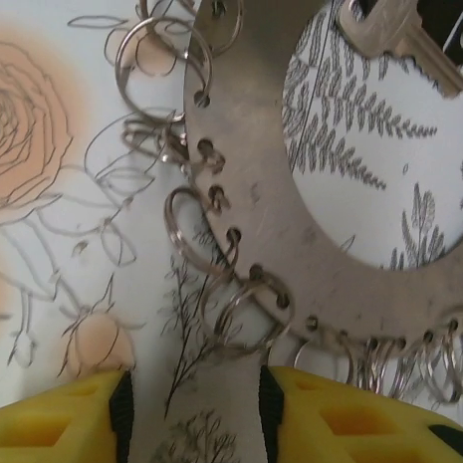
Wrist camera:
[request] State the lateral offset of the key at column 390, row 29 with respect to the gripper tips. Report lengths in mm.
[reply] 58 millimeters right
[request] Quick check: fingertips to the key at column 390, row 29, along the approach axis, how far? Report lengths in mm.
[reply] 59 millimeters
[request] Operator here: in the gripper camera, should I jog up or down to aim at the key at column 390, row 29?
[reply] up
